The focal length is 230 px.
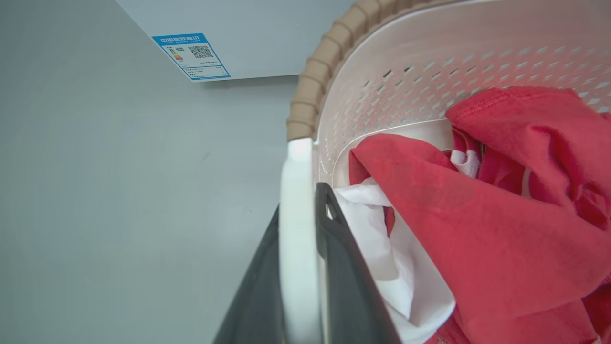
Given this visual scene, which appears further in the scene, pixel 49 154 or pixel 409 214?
pixel 49 154

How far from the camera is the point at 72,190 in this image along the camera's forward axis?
372mm

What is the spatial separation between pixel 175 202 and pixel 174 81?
211 mm

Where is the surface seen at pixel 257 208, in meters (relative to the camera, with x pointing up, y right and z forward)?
(-0.045, -0.081, 0.387)

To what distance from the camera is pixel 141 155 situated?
386 mm

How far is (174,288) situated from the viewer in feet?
1.192

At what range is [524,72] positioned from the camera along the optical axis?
152 millimetres

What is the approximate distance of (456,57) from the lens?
0.139m

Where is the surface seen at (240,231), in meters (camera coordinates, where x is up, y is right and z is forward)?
(-0.083, -0.106, 0.381)

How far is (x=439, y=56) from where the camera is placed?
13.7cm

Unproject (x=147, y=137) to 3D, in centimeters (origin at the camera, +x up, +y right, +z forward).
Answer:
(7.5, -27.0, 39.0)

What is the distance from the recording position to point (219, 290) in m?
0.367

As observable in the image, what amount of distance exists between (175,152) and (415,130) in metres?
0.368

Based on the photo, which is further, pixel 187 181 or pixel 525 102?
pixel 187 181

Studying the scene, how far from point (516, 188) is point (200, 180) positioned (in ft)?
1.301

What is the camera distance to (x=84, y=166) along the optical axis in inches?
14.86

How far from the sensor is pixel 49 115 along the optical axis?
380mm

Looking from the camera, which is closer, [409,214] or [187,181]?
[409,214]

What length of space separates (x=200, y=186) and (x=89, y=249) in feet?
0.676

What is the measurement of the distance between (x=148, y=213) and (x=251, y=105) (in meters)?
0.250
